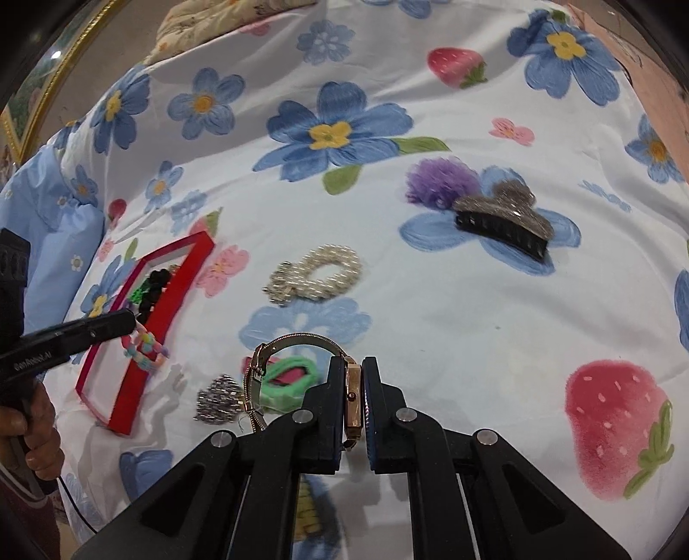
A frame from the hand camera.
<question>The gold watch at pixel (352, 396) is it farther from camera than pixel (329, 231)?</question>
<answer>No</answer>
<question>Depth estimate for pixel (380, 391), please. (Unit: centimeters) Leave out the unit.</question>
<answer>9.3</answer>
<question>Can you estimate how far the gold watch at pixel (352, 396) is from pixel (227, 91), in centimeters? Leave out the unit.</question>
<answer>58.1</answer>
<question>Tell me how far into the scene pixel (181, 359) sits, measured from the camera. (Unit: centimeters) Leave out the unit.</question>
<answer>22.2</answer>
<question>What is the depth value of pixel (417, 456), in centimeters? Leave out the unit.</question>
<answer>6.0</answer>
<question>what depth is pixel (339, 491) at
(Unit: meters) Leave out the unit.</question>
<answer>0.119</answer>
